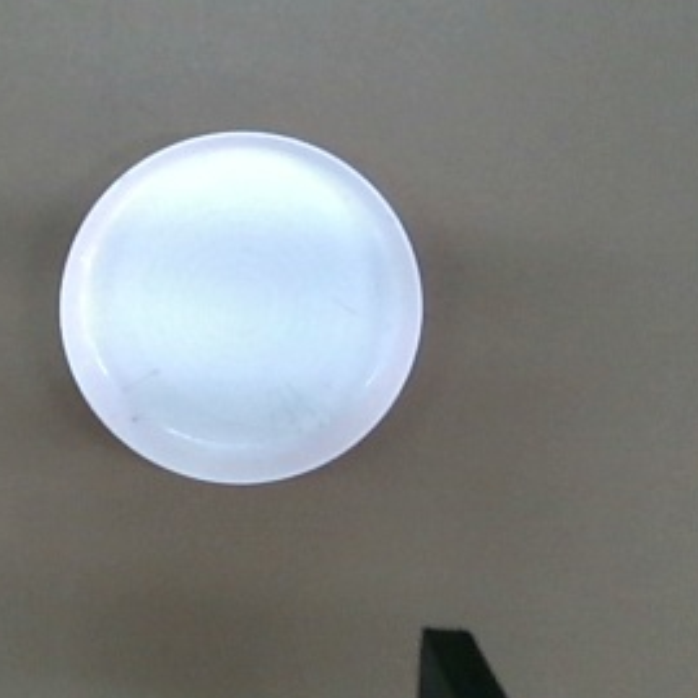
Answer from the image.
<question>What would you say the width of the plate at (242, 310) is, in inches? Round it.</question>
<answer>7</answer>
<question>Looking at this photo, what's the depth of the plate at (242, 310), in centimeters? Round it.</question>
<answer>52</answer>
